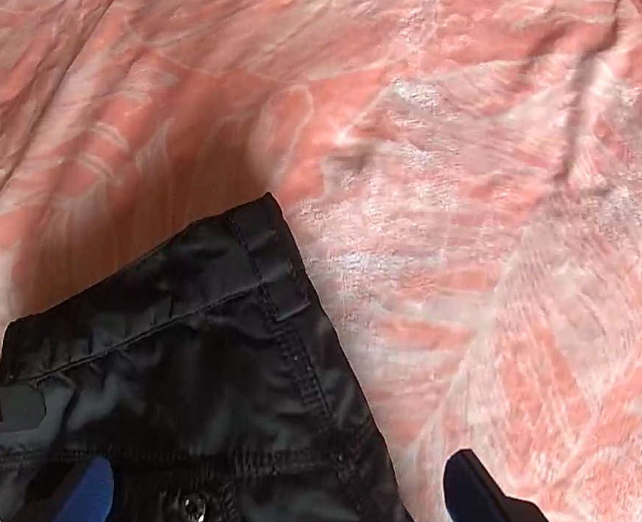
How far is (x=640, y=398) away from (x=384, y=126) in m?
0.19

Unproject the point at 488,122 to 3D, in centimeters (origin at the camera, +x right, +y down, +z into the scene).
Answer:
(8.7, -7.4, 21.9)

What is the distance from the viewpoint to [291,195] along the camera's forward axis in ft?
0.72

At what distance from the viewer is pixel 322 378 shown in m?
0.16

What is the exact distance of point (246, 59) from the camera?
0.24 meters

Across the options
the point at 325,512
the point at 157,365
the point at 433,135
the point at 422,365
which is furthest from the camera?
the point at 433,135

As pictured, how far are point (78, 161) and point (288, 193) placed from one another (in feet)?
0.43

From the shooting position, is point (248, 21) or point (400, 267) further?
point (248, 21)

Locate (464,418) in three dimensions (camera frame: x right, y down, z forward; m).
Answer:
(0.064, 0.067, 0.185)

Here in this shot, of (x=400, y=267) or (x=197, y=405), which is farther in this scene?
(x=400, y=267)

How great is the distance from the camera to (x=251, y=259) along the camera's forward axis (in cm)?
17.2

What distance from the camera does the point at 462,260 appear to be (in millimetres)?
202

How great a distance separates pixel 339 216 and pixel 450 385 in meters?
0.09

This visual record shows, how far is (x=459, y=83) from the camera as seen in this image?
227mm

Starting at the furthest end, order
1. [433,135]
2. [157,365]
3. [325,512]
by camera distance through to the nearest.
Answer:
[433,135]
[157,365]
[325,512]

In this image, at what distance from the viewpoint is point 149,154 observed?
0.23m

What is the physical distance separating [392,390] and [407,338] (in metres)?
0.02

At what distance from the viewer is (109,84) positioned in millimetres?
251

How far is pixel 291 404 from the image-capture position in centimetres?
15.7

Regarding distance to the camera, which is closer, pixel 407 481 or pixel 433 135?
pixel 407 481

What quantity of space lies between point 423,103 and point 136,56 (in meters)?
0.18

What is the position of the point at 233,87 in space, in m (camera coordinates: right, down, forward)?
(-0.046, -0.098, 0.237)
